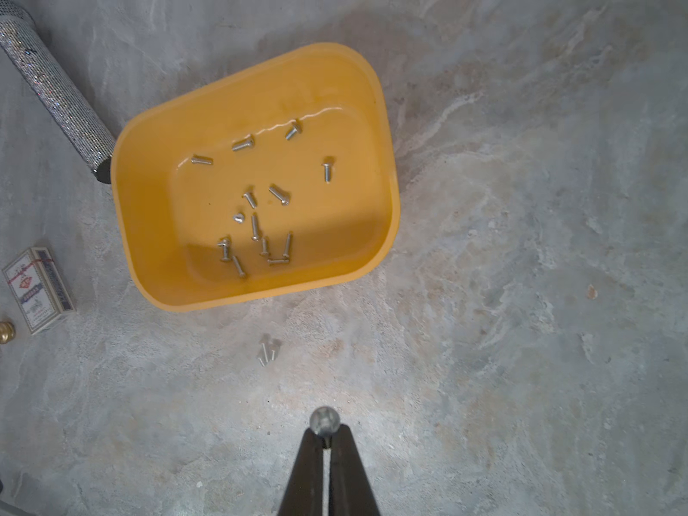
Which is nearest the camera out of the screw located at (324, 419) and the storage box located at (143, 223)?
screw
